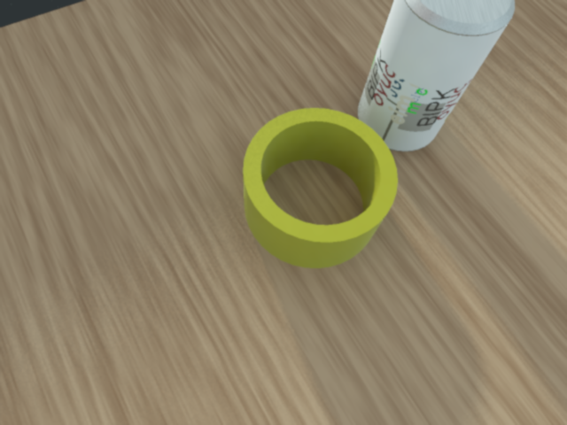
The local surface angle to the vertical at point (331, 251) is 0°.
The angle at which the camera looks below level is 64°.
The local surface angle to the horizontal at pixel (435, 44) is 90°.
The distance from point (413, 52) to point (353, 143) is 6.9 cm.
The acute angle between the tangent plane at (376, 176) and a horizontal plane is 88°.
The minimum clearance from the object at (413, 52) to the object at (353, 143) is 2.5 cm.
